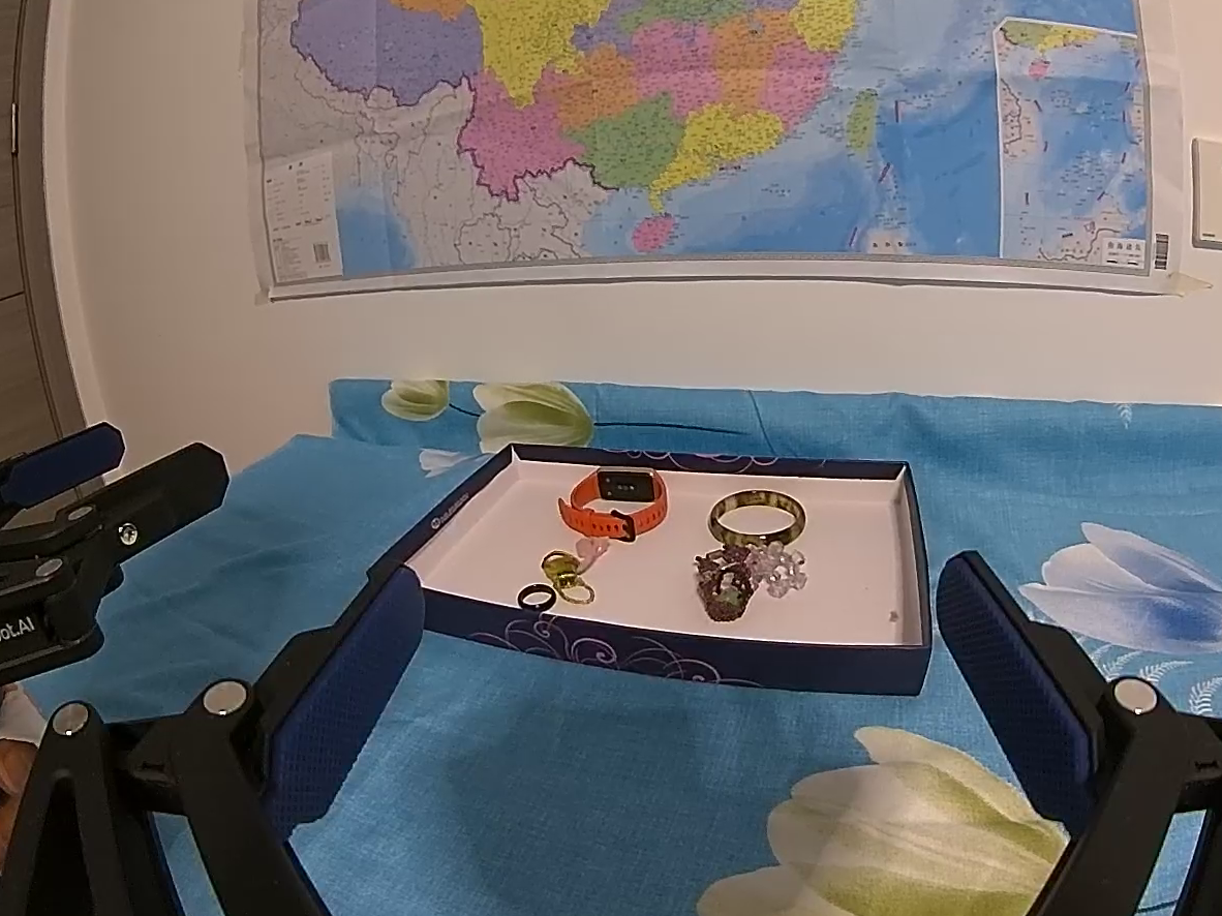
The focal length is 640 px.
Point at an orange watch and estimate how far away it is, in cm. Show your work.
Position in the image: (635, 487)
Edges: (558, 502), (667, 508)
Span in pixels = √((667 - 558)² + (508 - 502)²) = 109 px
Real span ≈ 7.4 cm
Depth = focal length · real span / span in pixels = 640 · 7.4 / 109 = 43.4 cm
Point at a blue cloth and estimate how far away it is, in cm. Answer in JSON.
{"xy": [531, 823], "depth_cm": 20.2}
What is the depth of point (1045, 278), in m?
0.429
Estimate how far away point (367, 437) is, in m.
0.626
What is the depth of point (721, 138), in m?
0.465
